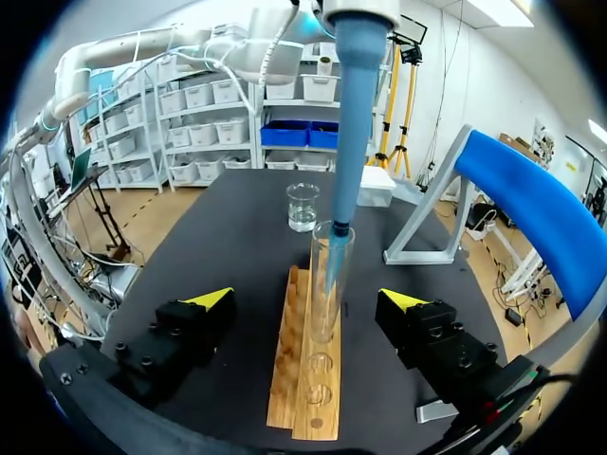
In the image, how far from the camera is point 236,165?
185.7 centimetres

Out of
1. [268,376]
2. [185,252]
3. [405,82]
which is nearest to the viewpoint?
[268,376]

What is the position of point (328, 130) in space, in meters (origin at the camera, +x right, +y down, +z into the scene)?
(0.217, -0.934, 1.904)

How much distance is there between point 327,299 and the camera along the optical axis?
11.6cm

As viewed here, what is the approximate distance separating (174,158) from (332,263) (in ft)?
8.874

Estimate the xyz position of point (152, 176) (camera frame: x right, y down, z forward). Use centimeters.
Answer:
(-223.5, -63.9, 219.2)

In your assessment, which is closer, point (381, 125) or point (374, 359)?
point (374, 359)

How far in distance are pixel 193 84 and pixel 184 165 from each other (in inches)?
40.67

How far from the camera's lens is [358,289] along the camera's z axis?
303mm

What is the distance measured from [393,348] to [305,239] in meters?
0.258

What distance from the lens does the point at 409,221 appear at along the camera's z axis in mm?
307

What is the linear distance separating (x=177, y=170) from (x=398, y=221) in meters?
2.247

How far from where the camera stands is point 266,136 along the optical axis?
1.642m

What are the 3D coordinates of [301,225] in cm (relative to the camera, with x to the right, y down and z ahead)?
(-1.3, 0.8, 40.5)

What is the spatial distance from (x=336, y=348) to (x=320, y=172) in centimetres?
58.5

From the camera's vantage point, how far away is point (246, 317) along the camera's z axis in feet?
0.837

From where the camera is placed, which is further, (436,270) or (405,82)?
(405,82)

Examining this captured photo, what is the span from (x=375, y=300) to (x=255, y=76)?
15.95 inches

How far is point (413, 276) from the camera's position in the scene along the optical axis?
1.051 feet

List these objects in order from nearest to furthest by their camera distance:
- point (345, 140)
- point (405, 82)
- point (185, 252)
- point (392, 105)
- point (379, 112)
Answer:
point (345, 140), point (185, 252), point (392, 105), point (379, 112), point (405, 82)

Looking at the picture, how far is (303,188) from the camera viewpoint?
0.411 m

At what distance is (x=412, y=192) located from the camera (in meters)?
0.522

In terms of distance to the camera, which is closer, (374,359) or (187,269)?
(374,359)
